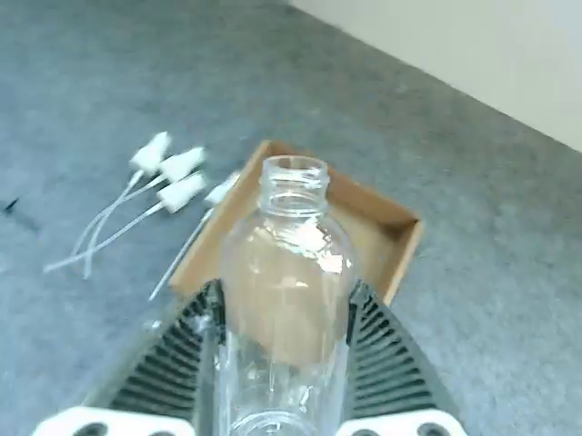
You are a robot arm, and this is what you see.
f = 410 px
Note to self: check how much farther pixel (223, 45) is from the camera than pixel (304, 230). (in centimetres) 33.0 centimetres
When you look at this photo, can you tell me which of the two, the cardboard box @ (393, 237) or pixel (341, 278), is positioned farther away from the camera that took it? the cardboard box @ (393, 237)
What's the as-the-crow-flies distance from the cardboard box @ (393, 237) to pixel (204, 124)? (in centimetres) 21.2 centimetres
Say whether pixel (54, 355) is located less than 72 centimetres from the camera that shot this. yes
